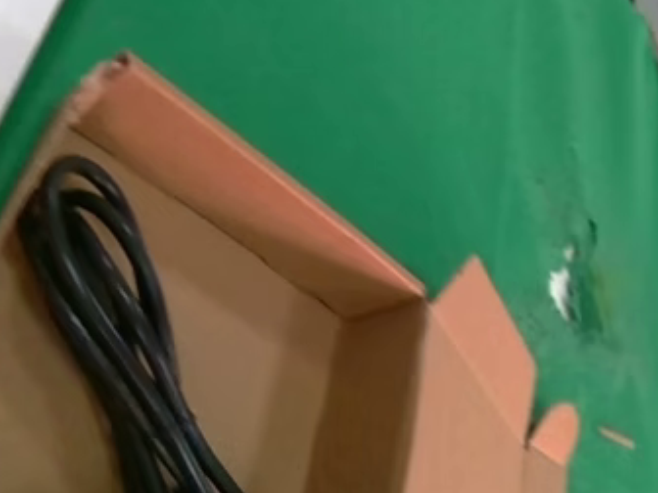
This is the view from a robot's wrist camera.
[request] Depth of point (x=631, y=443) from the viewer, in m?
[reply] around 0.598 meters
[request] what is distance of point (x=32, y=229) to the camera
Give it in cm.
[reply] around 26.0 centimeters
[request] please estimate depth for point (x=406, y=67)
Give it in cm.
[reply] around 49.2 centimeters
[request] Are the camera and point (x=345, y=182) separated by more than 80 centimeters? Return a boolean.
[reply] false
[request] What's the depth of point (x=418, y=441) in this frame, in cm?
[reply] around 33.2 centimeters
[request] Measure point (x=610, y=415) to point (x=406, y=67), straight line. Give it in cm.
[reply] around 30.5 centimeters
